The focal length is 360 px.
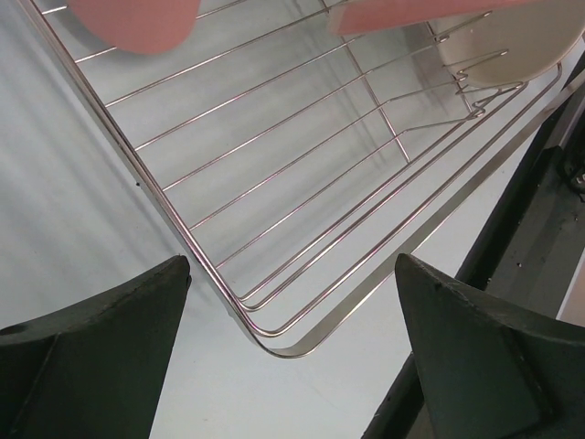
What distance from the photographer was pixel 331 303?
300 millimetres

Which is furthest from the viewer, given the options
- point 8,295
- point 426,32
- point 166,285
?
point 426,32

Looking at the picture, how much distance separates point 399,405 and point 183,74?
1.110 feet

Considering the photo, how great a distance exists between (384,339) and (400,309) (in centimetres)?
3.3

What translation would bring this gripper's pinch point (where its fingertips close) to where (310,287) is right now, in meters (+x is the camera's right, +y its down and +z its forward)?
(0.014, 0.036, 0.144)

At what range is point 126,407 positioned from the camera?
0.096 m

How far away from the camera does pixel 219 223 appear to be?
263 millimetres

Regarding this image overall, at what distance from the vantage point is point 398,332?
0.331 meters

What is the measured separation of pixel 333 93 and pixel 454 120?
15.7 cm

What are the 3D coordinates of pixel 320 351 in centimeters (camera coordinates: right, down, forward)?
(2.0, 10.6, 29.3)

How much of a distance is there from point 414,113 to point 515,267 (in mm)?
218

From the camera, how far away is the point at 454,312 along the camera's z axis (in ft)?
0.312

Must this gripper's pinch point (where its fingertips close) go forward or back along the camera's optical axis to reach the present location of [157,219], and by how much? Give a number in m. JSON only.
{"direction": "forward", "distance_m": 0.095}

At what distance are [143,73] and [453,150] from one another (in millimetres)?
311

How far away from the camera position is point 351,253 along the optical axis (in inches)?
12.37

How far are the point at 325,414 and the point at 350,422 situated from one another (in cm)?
2.6

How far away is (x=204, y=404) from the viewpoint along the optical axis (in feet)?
0.814

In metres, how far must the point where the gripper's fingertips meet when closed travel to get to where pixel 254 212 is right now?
0.132

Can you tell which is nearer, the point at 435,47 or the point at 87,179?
the point at 87,179

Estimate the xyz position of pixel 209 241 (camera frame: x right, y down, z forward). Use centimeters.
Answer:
(-6.2, 1.4, 25.9)

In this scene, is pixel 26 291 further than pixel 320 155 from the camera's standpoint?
No

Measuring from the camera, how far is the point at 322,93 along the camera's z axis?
31.3 cm

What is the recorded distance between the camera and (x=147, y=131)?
9.67 inches

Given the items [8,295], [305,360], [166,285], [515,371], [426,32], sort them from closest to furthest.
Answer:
[515,371] → [166,285] → [8,295] → [305,360] → [426,32]

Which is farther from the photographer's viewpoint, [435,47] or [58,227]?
[435,47]

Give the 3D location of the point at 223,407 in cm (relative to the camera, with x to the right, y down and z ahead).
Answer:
(-5.2, 13.2, 25.4)

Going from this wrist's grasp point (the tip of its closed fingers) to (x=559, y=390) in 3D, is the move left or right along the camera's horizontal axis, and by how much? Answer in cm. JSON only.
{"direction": "right", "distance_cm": 4.5}
